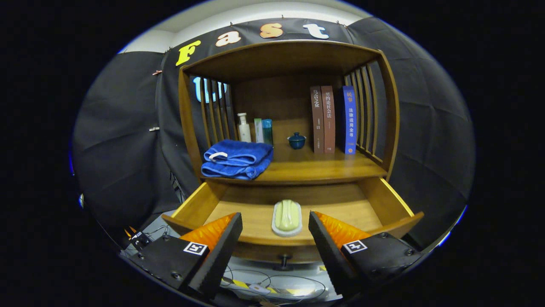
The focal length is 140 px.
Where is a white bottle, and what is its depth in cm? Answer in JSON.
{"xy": [244, 128], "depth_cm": 53.4}
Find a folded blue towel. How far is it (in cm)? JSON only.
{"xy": [237, 158], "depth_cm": 36.5}
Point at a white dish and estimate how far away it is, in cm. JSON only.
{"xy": [286, 233], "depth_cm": 27.6}
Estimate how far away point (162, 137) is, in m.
0.937
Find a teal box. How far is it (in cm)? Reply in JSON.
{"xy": [267, 131], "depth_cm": 53.0}
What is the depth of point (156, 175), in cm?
96.7
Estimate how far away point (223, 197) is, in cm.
44.8
